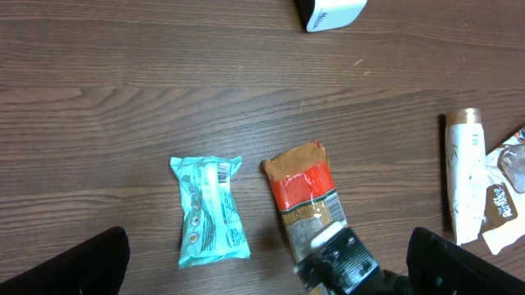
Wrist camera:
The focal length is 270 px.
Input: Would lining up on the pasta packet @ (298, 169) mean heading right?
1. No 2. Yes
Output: 2
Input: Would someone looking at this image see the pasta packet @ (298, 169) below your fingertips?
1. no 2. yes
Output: 1
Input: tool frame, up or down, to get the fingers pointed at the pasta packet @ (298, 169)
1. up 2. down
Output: 2
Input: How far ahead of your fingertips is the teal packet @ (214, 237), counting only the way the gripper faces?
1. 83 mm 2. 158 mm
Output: 2
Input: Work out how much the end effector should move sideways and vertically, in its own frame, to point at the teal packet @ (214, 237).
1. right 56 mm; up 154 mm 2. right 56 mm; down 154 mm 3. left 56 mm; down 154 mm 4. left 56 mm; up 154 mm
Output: 3
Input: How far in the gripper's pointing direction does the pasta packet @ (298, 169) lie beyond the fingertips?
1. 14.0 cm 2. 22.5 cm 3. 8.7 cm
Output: 2
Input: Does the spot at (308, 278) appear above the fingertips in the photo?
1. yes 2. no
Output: 2
